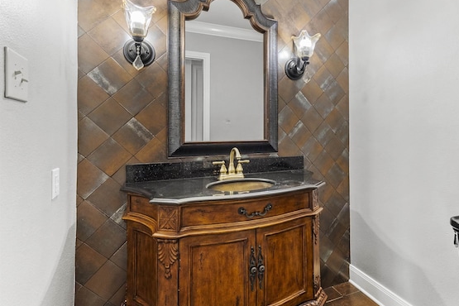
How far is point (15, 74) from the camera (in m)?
0.78
